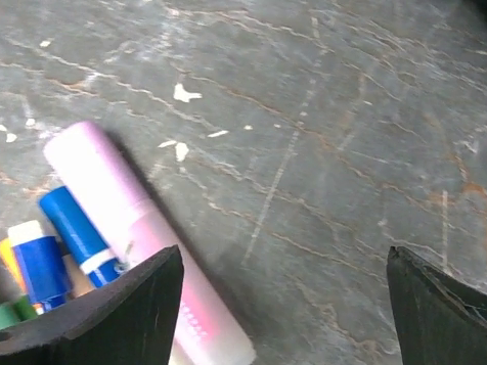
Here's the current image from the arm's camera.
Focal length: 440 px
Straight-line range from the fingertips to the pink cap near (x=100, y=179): 80 mm.
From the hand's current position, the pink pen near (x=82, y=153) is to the left.
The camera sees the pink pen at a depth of 172 mm.
